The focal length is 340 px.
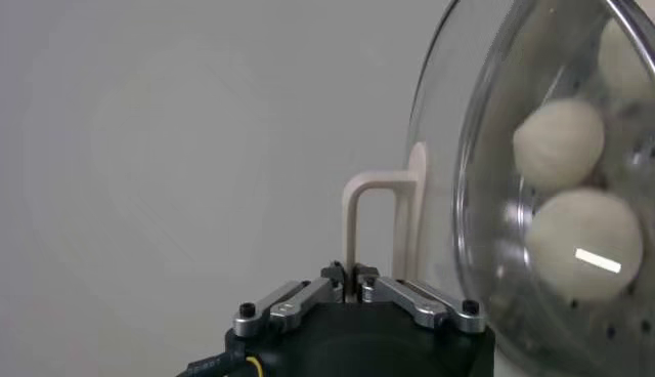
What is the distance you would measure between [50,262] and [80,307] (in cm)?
9.4

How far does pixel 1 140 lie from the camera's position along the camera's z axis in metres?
0.525

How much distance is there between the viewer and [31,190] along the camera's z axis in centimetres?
54.2

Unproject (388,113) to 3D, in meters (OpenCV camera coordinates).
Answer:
(0.087, -0.119, 0.510)

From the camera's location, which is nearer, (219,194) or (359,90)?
(359,90)

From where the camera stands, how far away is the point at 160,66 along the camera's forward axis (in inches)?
19.72

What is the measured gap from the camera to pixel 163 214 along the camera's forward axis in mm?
551

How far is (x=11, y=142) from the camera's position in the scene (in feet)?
1.727

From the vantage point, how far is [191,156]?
52.9 centimetres

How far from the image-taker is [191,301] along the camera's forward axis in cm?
58.6

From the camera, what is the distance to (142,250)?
56.6 centimetres

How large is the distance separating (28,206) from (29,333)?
0.792 feet

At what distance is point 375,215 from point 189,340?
1.325ft

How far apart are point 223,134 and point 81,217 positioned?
11.11 inches

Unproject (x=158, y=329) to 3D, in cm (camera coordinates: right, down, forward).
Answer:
(-31.1, 24.7, 59.9)

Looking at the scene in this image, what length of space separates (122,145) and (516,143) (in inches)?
21.53

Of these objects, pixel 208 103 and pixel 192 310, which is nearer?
pixel 208 103

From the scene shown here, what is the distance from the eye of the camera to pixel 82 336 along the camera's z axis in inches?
23.80

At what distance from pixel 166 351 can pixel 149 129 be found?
400mm

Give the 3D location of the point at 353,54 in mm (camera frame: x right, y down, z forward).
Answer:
(33, -200, 491)

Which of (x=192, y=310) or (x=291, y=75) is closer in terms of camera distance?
(x=291, y=75)
